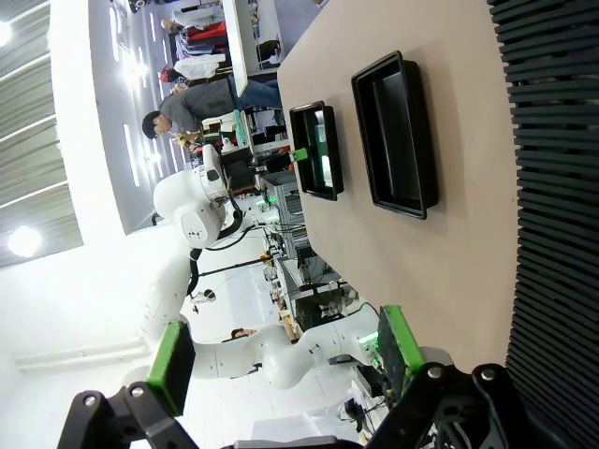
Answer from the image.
Question: Depth-wise, which is further back, the spot at (37, 58) or the spot at (350, 90)? Answer in a sentence.
Answer: For the spot at (37, 58) versus the spot at (350, 90), the deeper object is the spot at (37, 58).

Question: From the camera, how far is the spot at (254, 321) (centimetres)? Tell me briefly.
Answer: The spot at (254, 321) sits 258 centimetres from the camera.

Question: I want to know how far the spot at (444, 29) is from the camera. Answer in centimetres. Answer in a sentence.
Answer: Along the camera's viewing axis, the spot at (444, 29) is 27 centimetres out.

